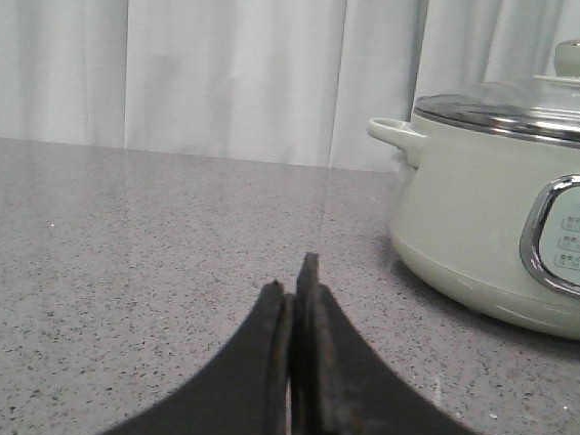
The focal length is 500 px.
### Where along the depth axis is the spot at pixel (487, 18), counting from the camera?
The depth at the spot at pixel (487, 18) is 71.9 centimeters.

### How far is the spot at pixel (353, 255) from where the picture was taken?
In this image, the depth of the spot at pixel (353, 255) is roughly 45.0 centimeters.

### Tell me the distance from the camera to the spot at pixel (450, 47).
From the viewpoint of this photo, the spot at pixel (450, 47) is 71.6 centimeters away.

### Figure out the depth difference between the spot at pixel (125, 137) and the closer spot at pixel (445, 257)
The extra depth of the spot at pixel (125, 137) over the spot at pixel (445, 257) is 43.0 centimeters.

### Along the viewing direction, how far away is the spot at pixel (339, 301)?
Along the camera's viewing axis, the spot at pixel (339, 301) is 36.3 centimeters out.

